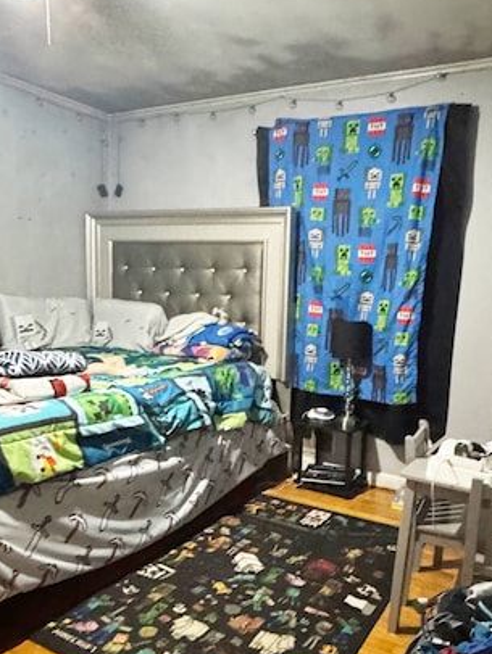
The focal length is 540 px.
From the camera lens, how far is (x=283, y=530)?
2.56 metres

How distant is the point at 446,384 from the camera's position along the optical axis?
2.99 metres

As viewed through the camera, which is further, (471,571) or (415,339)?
(415,339)

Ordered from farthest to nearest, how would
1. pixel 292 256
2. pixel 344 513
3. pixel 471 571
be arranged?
1. pixel 292 256
2. pixel 344 513
3. pixel 471 571

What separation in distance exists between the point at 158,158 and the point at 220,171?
1.80 ft

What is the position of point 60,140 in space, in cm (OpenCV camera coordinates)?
(-122, -123, 397)

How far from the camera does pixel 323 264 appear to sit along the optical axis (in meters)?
3.26

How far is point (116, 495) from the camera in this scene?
216 centimetres

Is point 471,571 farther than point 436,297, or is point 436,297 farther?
point 436,297

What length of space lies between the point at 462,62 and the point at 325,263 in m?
1.24

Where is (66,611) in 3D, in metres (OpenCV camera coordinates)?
(-0.64, 1.05, 1.96)

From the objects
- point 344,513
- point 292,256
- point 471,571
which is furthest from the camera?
point 292,256

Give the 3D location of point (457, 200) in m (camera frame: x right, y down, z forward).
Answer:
(1.15, -0.67, 2.90)

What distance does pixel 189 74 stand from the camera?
3309mm

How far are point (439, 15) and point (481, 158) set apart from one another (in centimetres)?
76

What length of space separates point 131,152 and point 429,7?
2.42 m

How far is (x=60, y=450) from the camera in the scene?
6.37 feet

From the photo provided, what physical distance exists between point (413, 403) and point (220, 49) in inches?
84.0

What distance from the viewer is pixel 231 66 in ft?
10.3

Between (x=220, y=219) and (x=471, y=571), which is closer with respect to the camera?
(x=471, y=571)

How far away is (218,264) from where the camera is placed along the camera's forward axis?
3607mm

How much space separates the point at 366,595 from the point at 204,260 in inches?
91.7

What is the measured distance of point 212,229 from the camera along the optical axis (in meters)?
3.60
